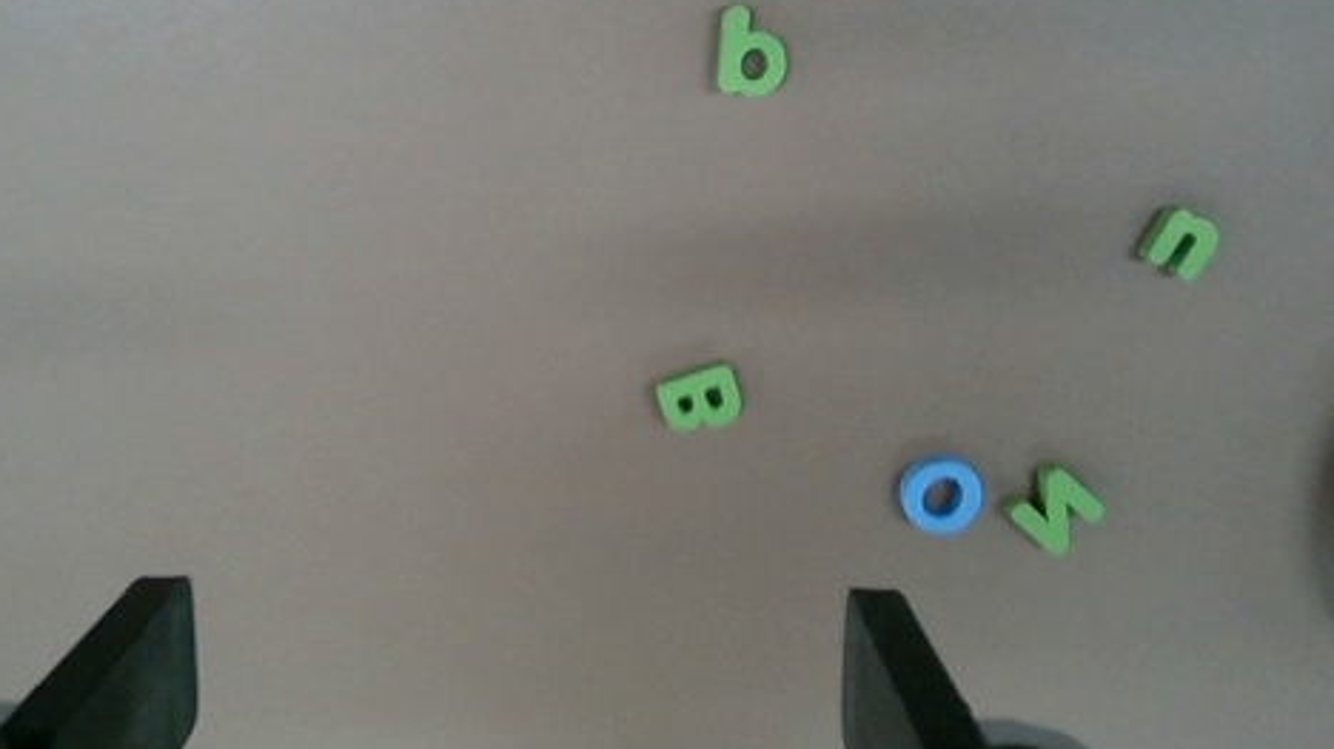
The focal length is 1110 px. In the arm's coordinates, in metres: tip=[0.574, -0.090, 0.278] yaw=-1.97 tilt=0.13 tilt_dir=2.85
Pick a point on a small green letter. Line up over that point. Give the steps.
Small green letter: pixel (699, 397)
Where the gripper would land: (554, 230)
Offset right in the image ~ 0.057 m
Offset up in the image ~ -0.069 m
Image right, in the arm's axes = (cos(yaw), sin(yaw)) = (cos(-1.97), sin(-1.97)) = (-0.389, -0.921)
Image up, in the arm's axes = (-sin(yaw), cos(yaw)) = (0.921, -0.389)
Move = offset right * image right + offset up * image up = 0.057 * (-0.389, -0.921) + (-0.069) * (0.921, -0.389) = (-0.086, -0.026) m
New position = tip + move = (0.574, -0.090) + (-0.086, -0.026) = (0.488, -0.116) m
Length of the move = sqrt((-0.086)**2 + (-0.026)**2) = 0.090 m
Lined up before moving (within 0.02 m)? 0.090 >= 0.02, so no
